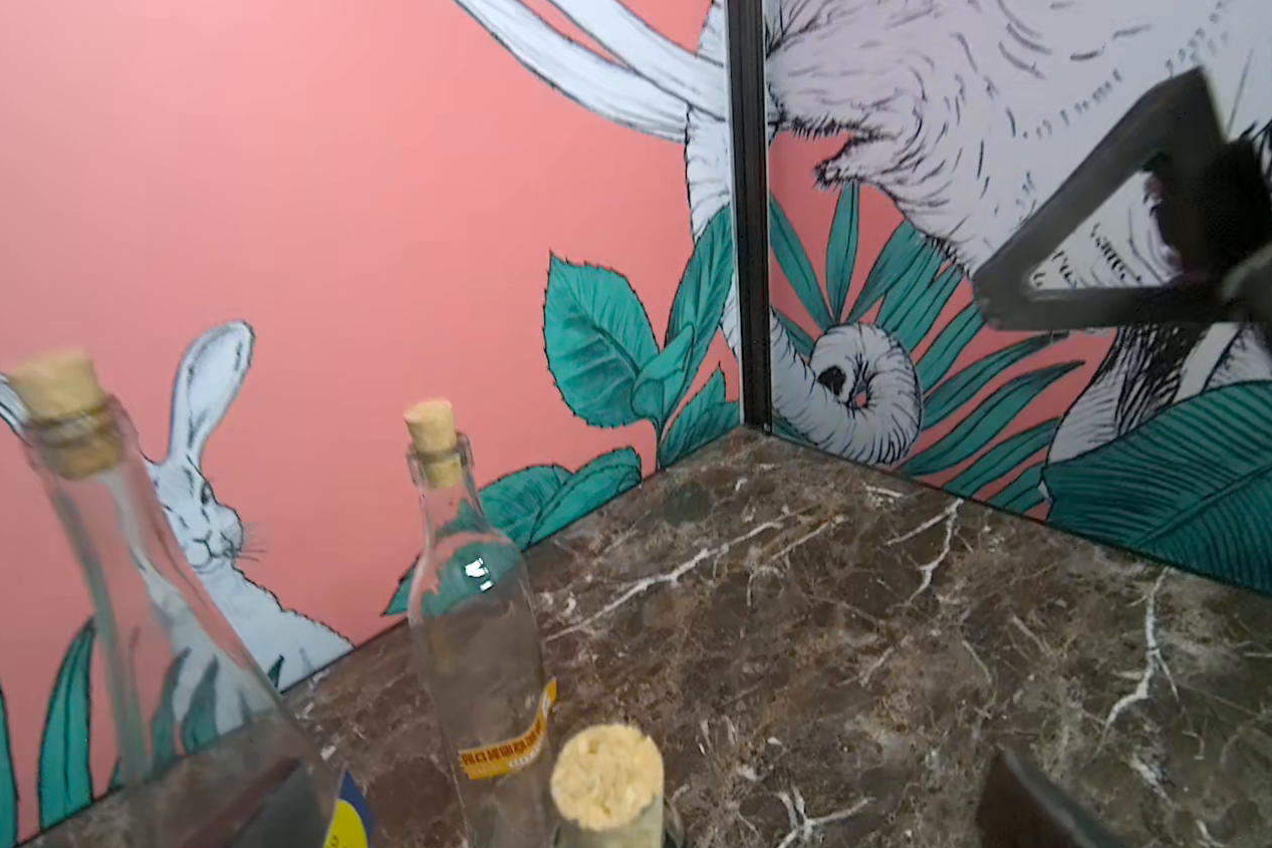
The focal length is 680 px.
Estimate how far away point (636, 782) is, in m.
0.130
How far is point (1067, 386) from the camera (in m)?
0.667
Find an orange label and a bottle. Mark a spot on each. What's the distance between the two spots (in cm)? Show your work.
Orange label: at (489, 762), depth ≈ 36.0 cm
Bottle: at (469, 607), depth ≈ 33.2 cm
Gap in the image plane ≈ 8.5 cm
Depth gap = 36.0 − 33.2 = 2.8 cm
Total distance = √(gap in the image plane² + depth gap²) = √(8.5² + 2.8²) = 8.9 cm
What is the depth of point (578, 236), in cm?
72.3
